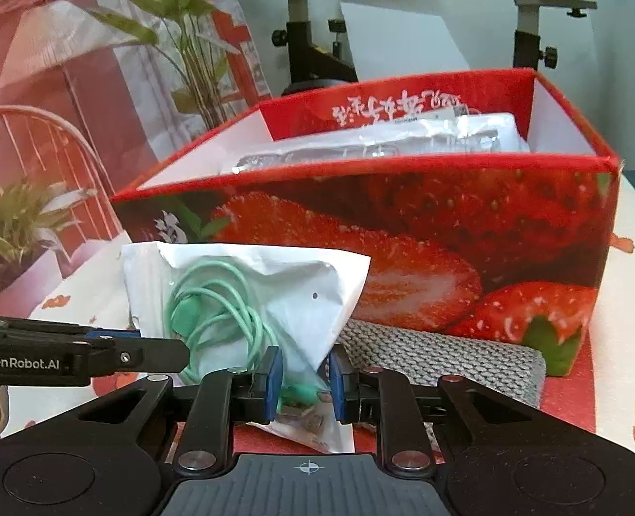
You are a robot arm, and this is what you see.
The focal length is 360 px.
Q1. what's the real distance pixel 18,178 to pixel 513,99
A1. 0.626 meters or so.

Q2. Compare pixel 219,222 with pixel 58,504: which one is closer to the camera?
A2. Closer: pixel 58,504

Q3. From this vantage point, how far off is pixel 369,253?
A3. It's about 0.169 meters away.

